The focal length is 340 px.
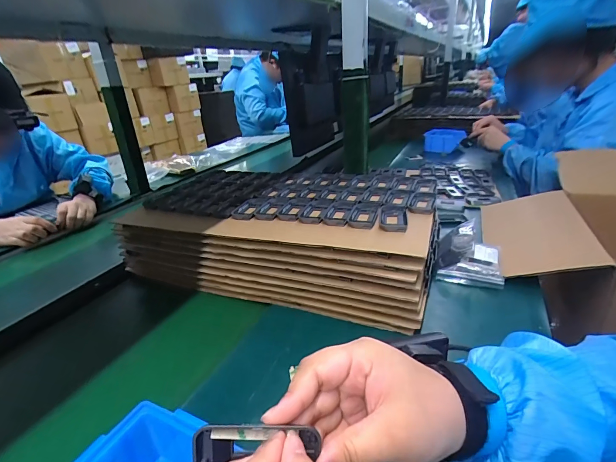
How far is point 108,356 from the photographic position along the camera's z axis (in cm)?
56.5

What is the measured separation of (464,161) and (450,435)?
1.05 m

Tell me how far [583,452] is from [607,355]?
11.6 cm

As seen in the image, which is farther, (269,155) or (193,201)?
(269,155)

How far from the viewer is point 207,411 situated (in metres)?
0.34

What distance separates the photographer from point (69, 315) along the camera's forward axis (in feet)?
1.77

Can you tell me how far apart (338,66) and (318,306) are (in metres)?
1.04

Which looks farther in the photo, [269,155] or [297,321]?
[269,155]

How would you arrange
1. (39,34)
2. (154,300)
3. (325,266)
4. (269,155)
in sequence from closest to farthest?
(325,266) < (154,300) < (39,34) < (269,155)

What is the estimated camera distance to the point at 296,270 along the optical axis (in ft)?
1.52

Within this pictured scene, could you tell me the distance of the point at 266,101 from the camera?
2399mm

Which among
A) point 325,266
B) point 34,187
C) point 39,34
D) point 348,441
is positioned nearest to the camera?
point 348,441

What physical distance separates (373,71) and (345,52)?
104.8cm

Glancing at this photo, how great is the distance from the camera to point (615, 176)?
687mm

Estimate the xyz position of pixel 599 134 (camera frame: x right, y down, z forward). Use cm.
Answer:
(66.8, -22.1, 77.7)

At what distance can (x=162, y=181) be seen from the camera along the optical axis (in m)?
1.21

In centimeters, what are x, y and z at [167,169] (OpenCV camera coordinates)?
(-50.2, -21.9, 121.5)

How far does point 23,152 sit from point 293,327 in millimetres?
1047

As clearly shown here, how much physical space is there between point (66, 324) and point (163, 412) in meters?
0.37

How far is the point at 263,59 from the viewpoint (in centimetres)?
242.0

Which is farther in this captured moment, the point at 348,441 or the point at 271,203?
the point at 271,203

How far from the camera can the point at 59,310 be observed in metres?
0.53

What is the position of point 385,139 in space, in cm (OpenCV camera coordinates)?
(32.6, -38.6, 143.3)
